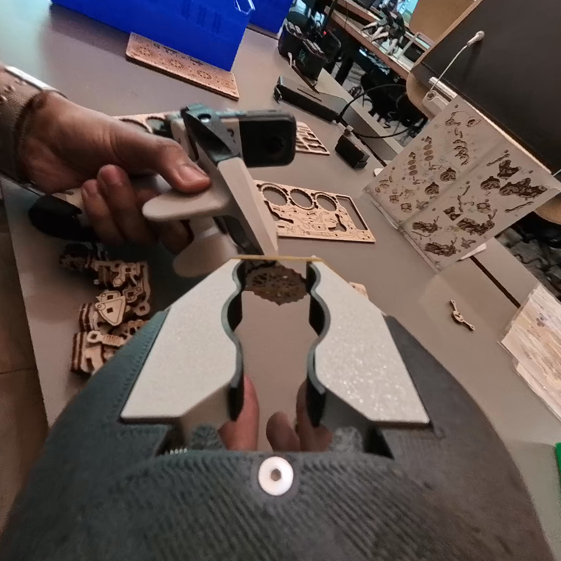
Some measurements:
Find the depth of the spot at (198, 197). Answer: 0.153 metres, roughly.
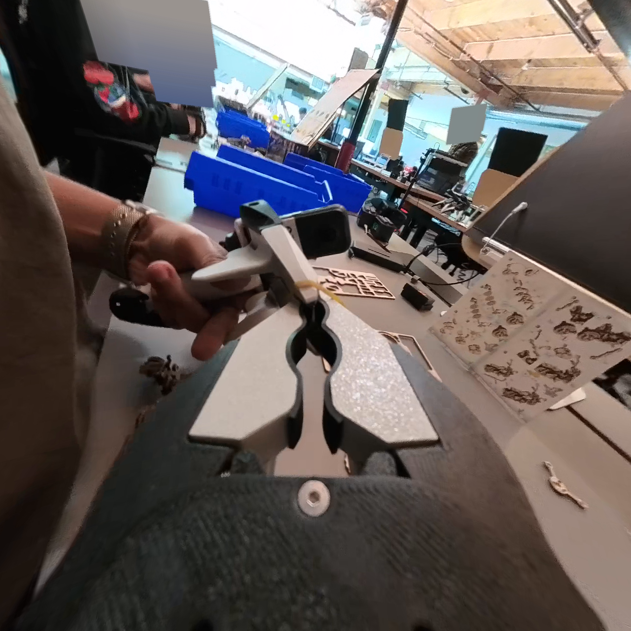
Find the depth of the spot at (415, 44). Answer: 4.980 metres, roughly.
